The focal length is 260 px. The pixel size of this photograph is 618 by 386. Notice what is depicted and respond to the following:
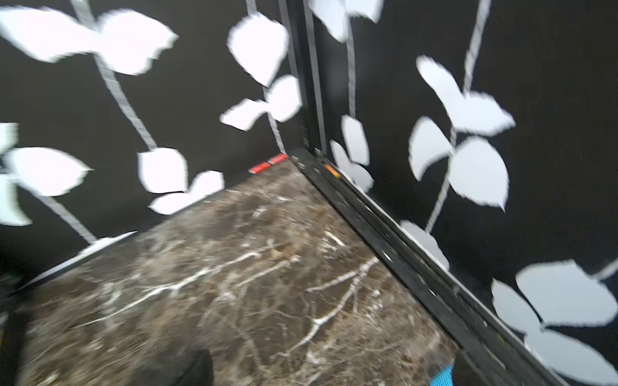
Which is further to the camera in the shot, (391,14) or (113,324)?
(113,324)

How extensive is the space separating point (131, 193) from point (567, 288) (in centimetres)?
63.8

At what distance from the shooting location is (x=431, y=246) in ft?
1.351

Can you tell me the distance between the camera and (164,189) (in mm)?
513

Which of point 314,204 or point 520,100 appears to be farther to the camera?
point 314,204

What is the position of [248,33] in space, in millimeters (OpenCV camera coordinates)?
(-95, -239, 448)

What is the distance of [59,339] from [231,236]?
0.863ft

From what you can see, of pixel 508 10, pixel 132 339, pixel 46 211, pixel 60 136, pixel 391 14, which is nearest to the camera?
pixel 508 10

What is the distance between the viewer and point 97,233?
494 mm

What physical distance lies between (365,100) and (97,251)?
54.0cm

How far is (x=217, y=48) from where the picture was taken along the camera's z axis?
1.437ft

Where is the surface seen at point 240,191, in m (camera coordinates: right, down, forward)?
(-0.134, -0.001, 0.530)

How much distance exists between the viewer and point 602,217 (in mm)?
197

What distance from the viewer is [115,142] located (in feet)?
1.432

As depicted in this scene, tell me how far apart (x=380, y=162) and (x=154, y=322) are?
0.415m

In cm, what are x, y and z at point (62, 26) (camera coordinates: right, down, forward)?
(-29.2, -18.4, 34.8)

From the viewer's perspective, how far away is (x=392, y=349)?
0.301m

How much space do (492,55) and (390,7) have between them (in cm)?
13.3

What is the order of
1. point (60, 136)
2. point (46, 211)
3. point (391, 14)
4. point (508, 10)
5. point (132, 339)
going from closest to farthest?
1. point (508, 10)
2. point (391, 14)
3. point (132, 339)
4. point (60, 136)
5. point (46, 211)

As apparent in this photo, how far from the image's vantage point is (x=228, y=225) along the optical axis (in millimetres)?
477

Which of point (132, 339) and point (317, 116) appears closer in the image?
point (132, 339)

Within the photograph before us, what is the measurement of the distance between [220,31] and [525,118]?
0.422 meters

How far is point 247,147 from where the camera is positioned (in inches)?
21.83
